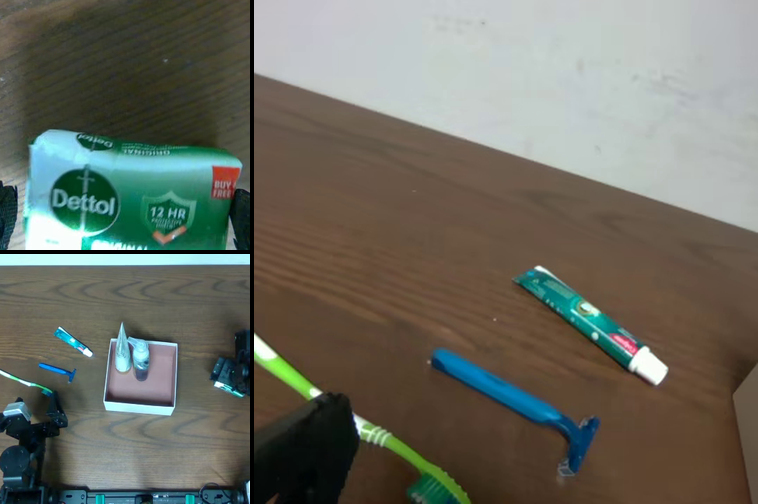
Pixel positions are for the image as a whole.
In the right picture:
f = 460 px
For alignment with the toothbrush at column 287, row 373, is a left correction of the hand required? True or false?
True
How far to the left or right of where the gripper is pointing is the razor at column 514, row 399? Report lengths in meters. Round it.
left 0.03
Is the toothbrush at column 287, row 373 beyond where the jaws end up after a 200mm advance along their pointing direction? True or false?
False
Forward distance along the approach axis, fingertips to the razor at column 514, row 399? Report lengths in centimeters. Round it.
14
